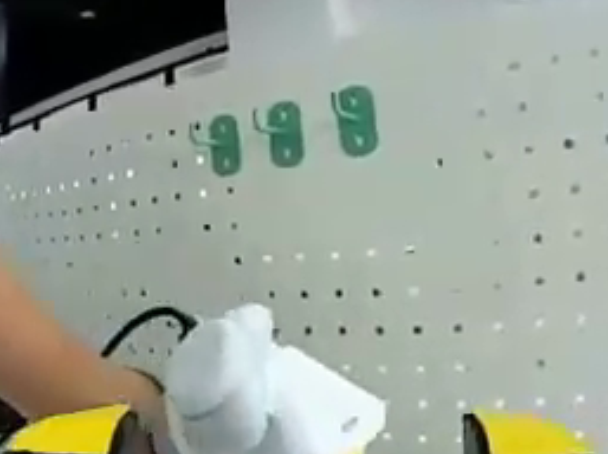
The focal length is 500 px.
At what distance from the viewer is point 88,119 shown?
16.94 inches

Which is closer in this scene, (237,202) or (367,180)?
(367,180)

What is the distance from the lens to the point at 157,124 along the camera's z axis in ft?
1.28

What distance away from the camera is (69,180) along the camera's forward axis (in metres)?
0.45

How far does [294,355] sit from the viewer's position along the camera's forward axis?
7.39 inches

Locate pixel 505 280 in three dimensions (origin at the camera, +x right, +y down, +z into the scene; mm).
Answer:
(120, 33, 283)

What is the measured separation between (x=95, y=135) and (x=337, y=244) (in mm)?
252

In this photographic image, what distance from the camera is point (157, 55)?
3.72 metres

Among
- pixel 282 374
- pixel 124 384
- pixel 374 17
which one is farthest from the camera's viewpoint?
pixel 374 17

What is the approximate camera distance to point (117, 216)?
0.42 metres

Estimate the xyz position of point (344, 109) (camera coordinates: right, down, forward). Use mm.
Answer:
(26, -76, 319)

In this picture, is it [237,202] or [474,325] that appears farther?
[237,202]

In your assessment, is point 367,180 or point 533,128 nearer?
point 533,128

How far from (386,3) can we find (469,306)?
284.4cm

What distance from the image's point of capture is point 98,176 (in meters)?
0.43

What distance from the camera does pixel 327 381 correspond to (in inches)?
7.27

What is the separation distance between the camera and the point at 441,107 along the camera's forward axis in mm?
291

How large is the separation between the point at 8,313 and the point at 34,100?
4.95 metres

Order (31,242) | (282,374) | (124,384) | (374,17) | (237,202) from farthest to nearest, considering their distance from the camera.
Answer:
(374,17), (31,242), (237,202), (124,384), (282,374)

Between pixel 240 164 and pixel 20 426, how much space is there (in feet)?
1.68

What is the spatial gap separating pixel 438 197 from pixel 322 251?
0.09m

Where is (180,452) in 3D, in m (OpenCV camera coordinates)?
(-0.046, 0.087, 0.173)

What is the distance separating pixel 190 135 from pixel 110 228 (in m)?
0.12
